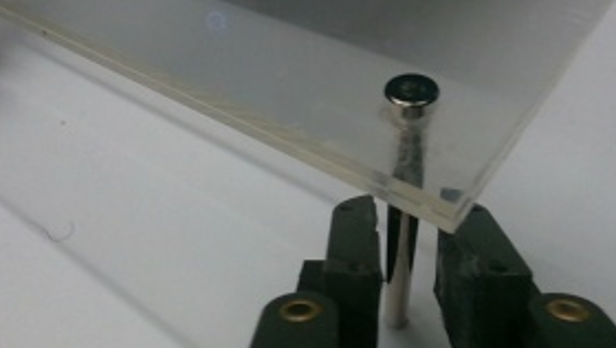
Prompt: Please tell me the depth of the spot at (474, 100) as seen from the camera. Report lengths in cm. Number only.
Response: 14.9

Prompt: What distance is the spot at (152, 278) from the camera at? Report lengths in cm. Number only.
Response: 13.8

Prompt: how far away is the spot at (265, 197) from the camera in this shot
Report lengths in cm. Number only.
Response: 14.6

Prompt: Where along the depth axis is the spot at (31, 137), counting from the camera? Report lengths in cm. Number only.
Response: 18.8

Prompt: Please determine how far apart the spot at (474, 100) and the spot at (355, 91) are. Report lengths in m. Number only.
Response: 0.039

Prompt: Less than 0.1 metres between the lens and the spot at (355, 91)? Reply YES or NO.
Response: NO.

